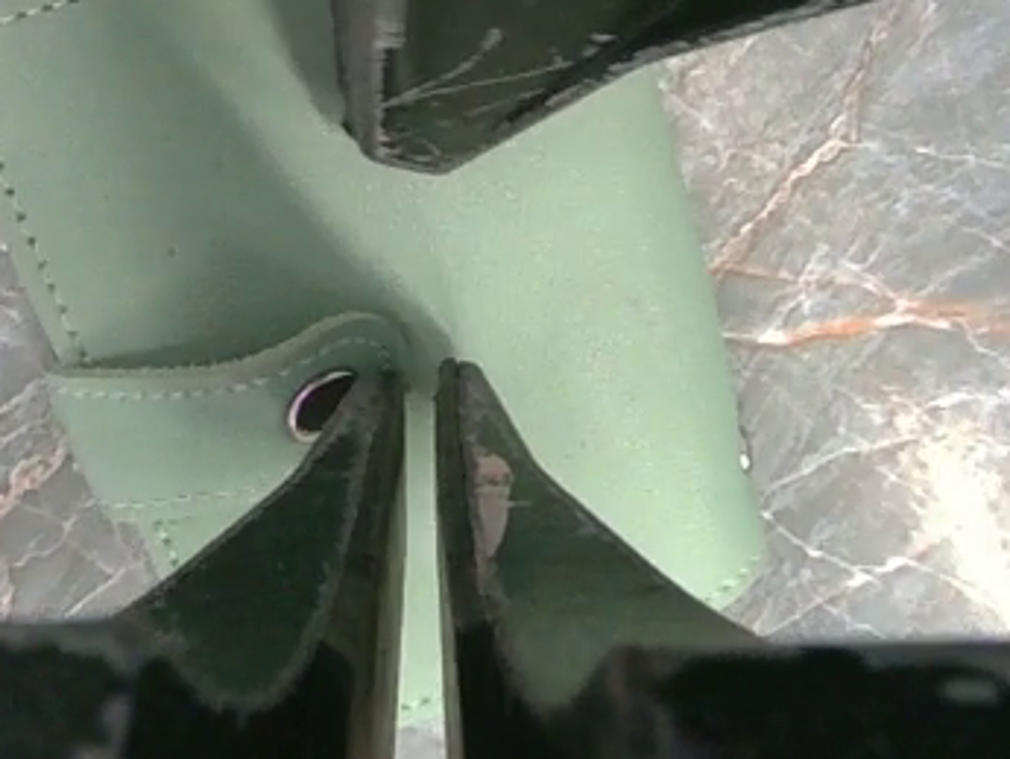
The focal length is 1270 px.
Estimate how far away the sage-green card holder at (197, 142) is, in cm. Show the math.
Actual span ≈ 8.2 cm
Edges: (52, 364), (691, 204)
Span in pixels = √((691 − 52)² + (364 − 204)²) = 659 px
Depth = focal length × actual span ÷ span in pixels = 1270 × 8.2 ÷ 659 = 15.8 cm
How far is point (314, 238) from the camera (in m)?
0.152
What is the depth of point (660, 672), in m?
0.033
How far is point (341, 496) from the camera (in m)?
0.100
